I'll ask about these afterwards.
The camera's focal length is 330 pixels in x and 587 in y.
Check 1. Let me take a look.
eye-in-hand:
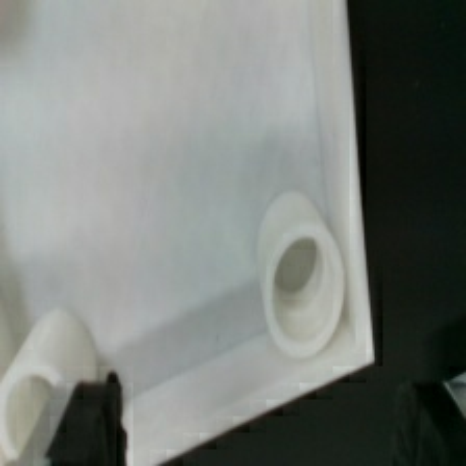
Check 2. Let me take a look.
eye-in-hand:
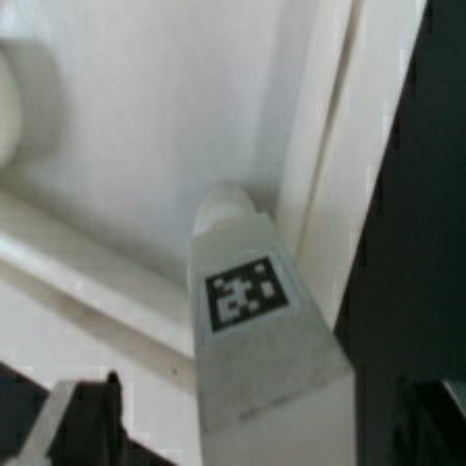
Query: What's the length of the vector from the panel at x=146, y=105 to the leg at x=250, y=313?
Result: ~8.7 centimetres
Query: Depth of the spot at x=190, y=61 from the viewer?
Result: ~14.4 centimetres
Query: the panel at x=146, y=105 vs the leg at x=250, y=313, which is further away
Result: the panel
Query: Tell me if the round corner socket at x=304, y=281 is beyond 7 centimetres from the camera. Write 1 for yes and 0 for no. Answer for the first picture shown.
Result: 1
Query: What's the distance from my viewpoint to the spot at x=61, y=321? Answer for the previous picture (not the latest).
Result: ~15.4 centimetres
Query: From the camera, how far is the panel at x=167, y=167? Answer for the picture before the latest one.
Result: ~14.8 centimetres
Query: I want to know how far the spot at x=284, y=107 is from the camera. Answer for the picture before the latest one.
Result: ~14.6 centimetres
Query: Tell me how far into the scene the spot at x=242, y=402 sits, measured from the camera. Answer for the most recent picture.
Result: ~6.4 centimetres
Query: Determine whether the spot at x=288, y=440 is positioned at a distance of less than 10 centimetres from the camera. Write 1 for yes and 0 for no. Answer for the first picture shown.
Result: 0
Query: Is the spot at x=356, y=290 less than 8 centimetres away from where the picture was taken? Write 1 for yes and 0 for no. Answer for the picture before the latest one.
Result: 0
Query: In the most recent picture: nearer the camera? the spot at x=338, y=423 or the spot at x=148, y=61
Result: the spot at x=338, y=423
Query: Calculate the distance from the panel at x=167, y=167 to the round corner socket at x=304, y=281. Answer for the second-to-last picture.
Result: ~7.1 centimetres
